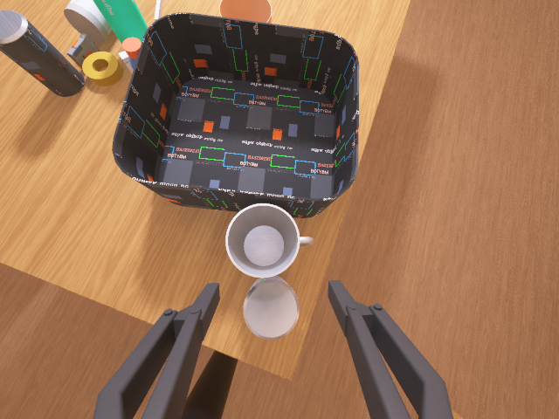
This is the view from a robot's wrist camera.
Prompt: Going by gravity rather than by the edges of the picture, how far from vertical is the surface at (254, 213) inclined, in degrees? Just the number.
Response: 4

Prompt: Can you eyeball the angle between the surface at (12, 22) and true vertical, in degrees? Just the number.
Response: 90

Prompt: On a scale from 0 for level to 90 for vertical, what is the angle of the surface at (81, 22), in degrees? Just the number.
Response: 90

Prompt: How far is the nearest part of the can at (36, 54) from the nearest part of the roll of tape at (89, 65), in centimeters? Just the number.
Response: 1

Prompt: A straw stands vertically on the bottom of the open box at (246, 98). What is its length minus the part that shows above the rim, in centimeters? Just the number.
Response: 13

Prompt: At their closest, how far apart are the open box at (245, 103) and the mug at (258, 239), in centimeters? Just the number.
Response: 1

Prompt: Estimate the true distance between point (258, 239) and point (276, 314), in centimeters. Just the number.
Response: 15

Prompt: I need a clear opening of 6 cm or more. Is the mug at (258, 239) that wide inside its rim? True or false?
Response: True

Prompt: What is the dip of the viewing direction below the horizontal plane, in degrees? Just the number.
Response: 76

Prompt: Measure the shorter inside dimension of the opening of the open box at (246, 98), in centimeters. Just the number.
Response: 29

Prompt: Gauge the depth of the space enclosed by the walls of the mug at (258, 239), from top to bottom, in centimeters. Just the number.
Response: 12

